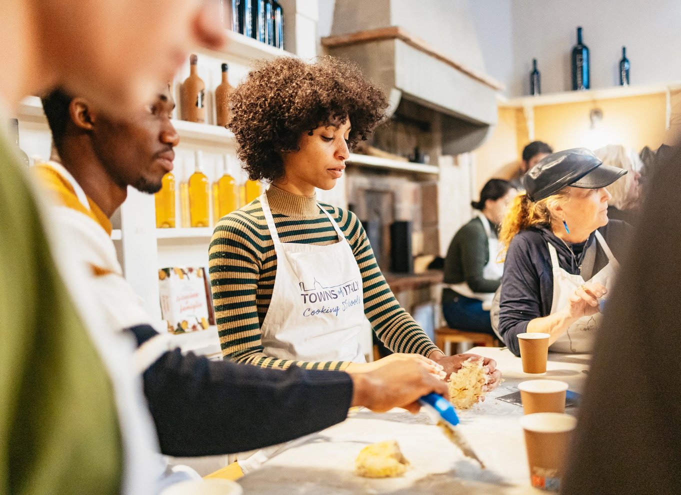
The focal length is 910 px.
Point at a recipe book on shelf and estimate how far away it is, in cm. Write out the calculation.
Location: (185, 299)
Edges: (178, 266), (193, 331)
Size in the image = sqrt((193 - 178)^2 + (331 - 266)^2) = 67 px
Physical size ≈ 23.2 cm
Depth = focal length * physical size / size in the image = 910 * 23.2 / 67 = 315.1 cm
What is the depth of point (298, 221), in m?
2.373
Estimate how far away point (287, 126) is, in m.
2.357
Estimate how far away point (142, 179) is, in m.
1.489
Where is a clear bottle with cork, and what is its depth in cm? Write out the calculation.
Location: (199, 195)
Edges: (198, 150), (200, 226)
Size in the image = sqrt((200 - 198)^2 + (226 - 150)^2) = 76 px
Physical size ≈ 27.4 cm
Depth = focal length * physical size / size in the image = 910 * 27.4 / 76 = 328.1 cm
